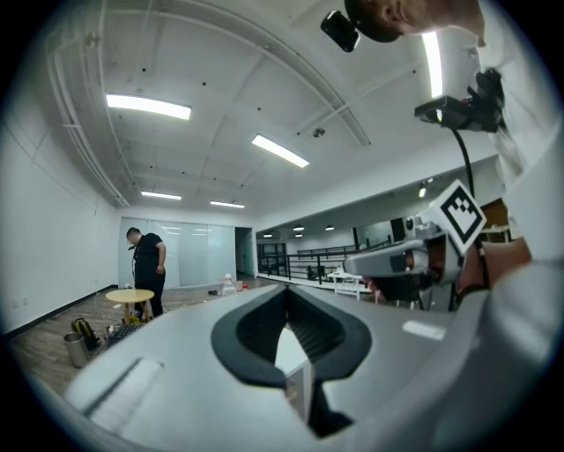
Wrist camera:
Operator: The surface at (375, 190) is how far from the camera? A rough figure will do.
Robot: 2.48 meters.
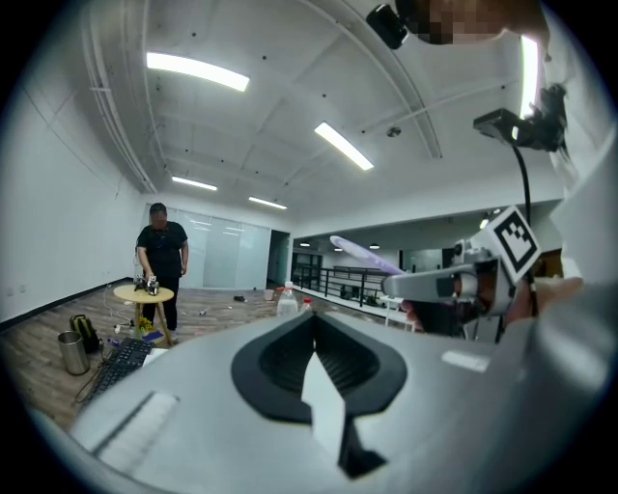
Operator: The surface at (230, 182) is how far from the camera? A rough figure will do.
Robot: 4.40 meters.
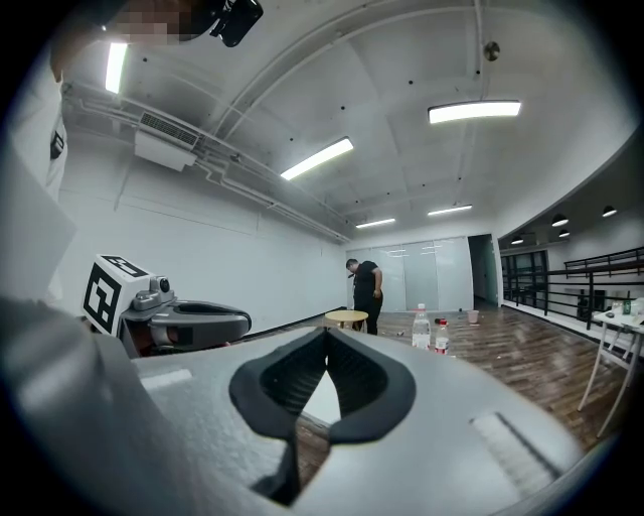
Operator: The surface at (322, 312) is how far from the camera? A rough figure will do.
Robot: 4.58 meters.
